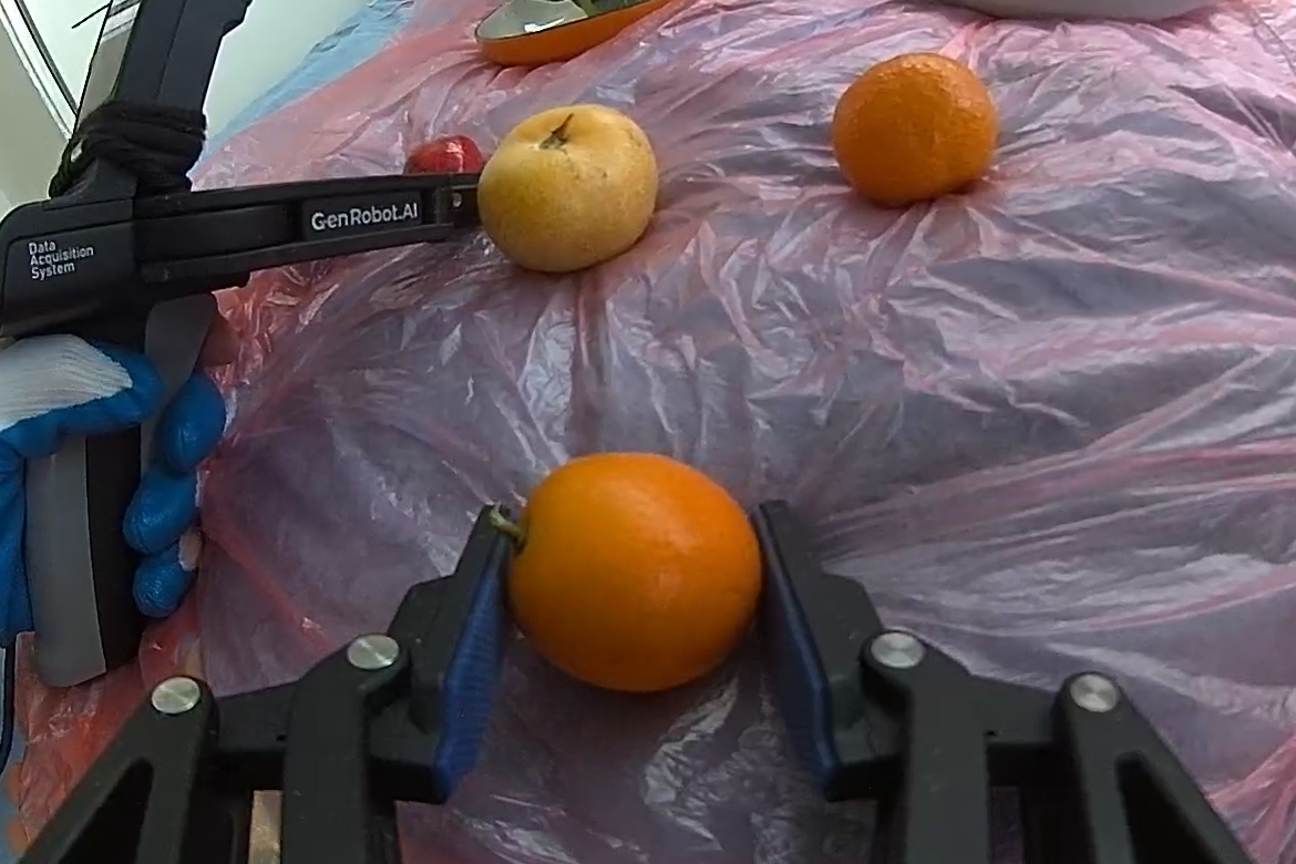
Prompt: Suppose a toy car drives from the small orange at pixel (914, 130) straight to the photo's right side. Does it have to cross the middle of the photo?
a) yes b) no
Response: b

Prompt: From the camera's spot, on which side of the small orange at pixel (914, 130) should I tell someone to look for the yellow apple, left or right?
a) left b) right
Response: a

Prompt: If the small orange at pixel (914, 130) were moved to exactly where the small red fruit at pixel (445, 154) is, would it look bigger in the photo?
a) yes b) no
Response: b

